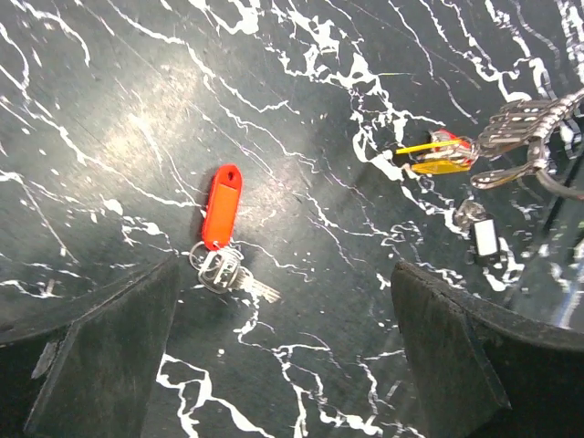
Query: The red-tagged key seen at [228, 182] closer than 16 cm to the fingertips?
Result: yep
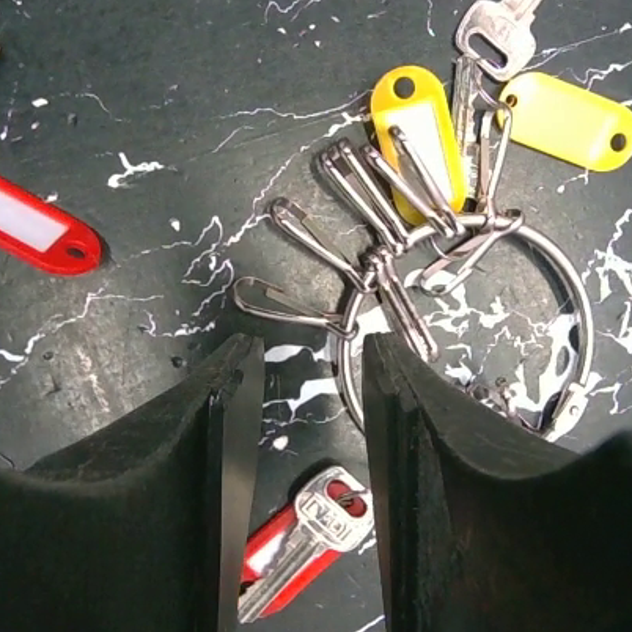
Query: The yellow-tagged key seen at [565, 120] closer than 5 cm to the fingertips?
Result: nope
